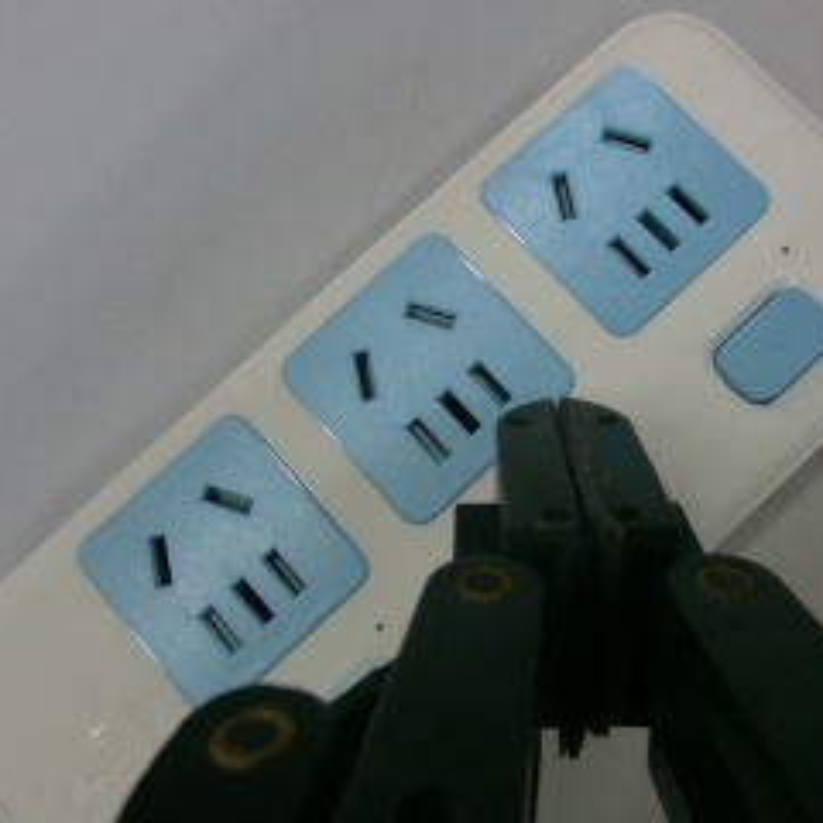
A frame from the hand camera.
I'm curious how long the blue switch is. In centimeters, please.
1.9 cm
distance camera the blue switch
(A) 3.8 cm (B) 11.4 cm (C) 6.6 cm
B
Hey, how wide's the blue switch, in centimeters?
1.1 cm
